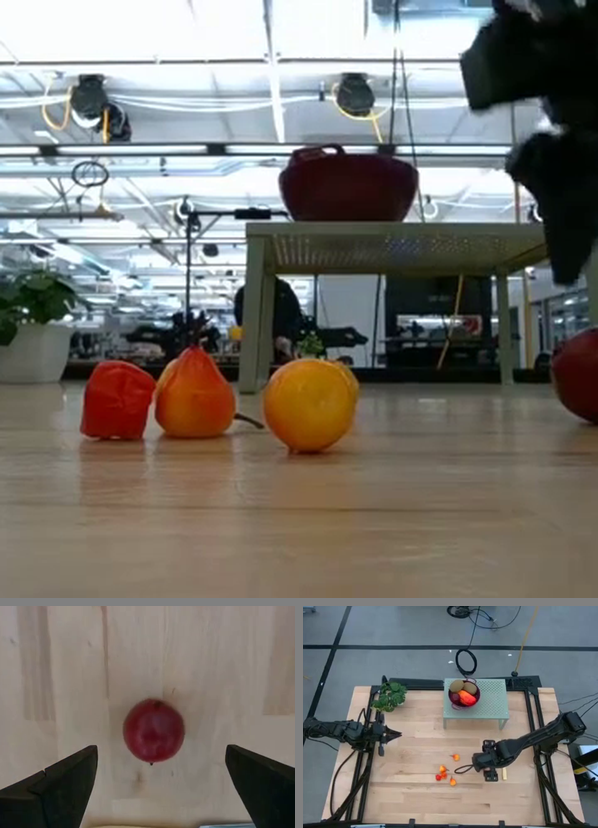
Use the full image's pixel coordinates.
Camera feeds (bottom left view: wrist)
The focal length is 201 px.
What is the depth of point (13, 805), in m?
0.05
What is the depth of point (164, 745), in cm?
14.6
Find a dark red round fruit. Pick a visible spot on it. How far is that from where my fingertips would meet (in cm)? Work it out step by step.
Where the fingertips would meet: pixel (161, 753), depth: about 10.9 cm
Dark red round fruit: pixel (153, 738), depth: about 14.4 cm
Ahead = object depth - fingertip depth = 14.4 - 10.9 = 3.5 cm
Right of the fingertips: about -0.2 cm
Down from the fingertips: about -0.4 cm
Total distance = sqrt(ahead^2 + right^2 + down^2) = sqrt(3.5^2 + (-0.2)^2 + (-0.4)^2) = 3.5 cm
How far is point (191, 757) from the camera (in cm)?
18.8
